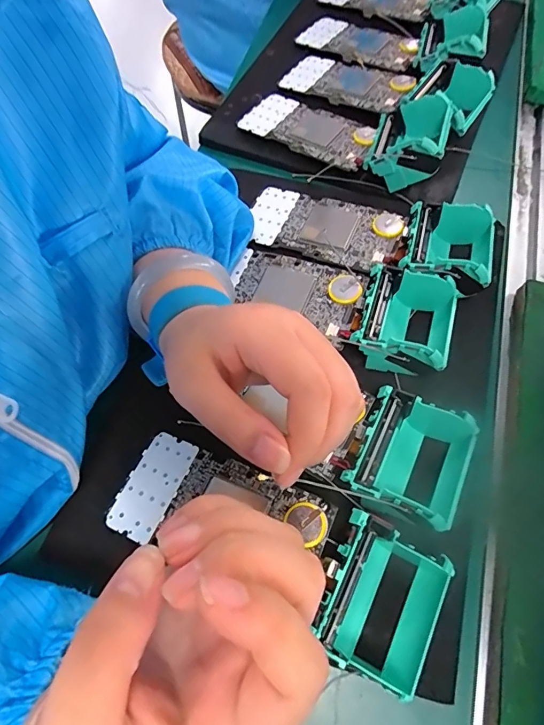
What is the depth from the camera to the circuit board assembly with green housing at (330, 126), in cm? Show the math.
Opposite edges: (237, 126), (450, 124)
Actual size across the view ≈ 18.6 cm
Size in the image = √((450 - 237)² + (126 - 124)²) = 213 px
Focal length ≈ 420 px
Distance from the camera = focal length · actual size / size in the image = 420 · 18.6 / 213 = 36.7 cm
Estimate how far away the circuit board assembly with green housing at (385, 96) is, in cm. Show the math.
Opposite edges: (305, 57), (484, 105)
Actual size across the view ≈ 17.5 cm
Size in the image = √((484 - 305)² + (105 - 57)²) = 185 px
Distance from the camera = focal length · actual size / size in the image = 420 · 17.5 / 185 = 39.7 cm
